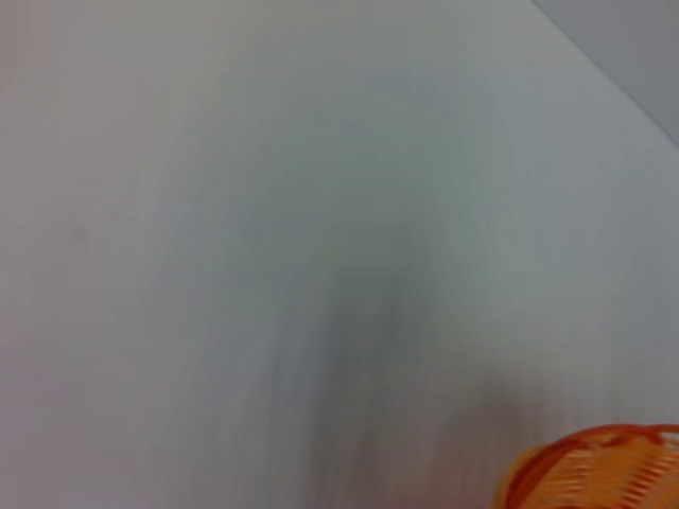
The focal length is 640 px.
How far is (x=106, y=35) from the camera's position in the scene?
0.617 ft

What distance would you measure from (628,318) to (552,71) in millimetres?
143

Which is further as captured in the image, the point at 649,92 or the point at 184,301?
the point at 649,92

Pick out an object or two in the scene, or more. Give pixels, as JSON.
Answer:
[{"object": "basket", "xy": [594, 471]}]

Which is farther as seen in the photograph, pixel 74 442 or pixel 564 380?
pixel 564 380

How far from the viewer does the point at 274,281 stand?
208mm

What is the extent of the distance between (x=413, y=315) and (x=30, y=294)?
0.451 feet

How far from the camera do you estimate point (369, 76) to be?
26.1 centimetres

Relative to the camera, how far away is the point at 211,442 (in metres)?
0.181

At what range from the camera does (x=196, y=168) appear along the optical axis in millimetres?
198

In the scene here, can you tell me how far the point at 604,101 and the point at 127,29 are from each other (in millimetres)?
306

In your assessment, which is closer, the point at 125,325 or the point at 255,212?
the point at 125,325

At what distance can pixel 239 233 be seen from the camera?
0.203 m

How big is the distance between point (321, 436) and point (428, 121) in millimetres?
145

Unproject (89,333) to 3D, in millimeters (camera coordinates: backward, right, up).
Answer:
(-166, -62, -19)

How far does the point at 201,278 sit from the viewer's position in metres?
0.190

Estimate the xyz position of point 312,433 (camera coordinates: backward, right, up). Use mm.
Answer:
(-204, -6, -55)

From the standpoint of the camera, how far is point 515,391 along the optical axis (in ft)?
0.911
